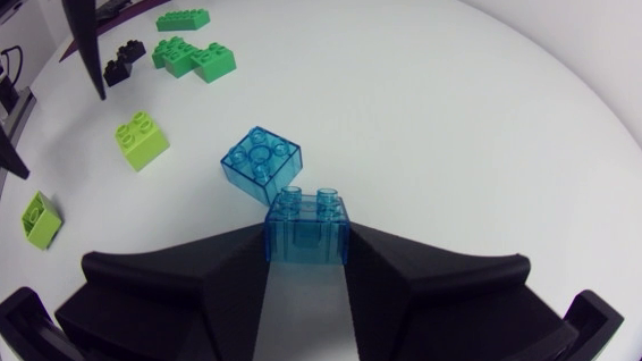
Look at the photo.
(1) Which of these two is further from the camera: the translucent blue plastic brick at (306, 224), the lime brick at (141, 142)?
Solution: The lime brick
